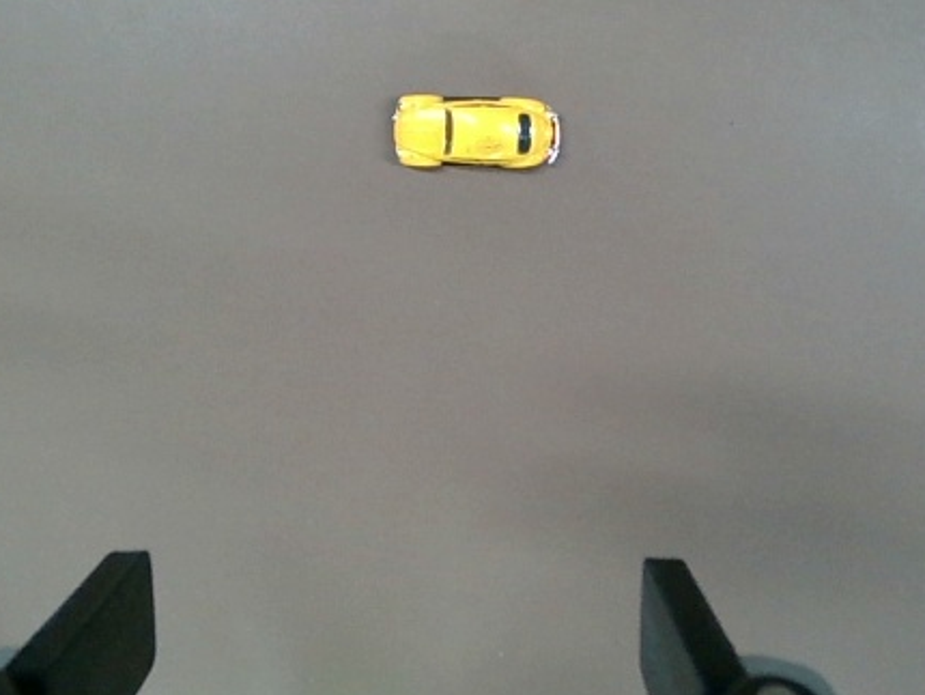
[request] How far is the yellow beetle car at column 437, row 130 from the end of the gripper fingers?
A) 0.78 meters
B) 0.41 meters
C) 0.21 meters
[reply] B)
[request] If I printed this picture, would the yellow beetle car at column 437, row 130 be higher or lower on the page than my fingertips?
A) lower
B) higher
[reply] B)
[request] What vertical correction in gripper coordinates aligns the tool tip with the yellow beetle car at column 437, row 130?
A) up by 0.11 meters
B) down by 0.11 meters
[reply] A)
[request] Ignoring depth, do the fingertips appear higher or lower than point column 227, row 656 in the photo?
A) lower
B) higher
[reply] B)
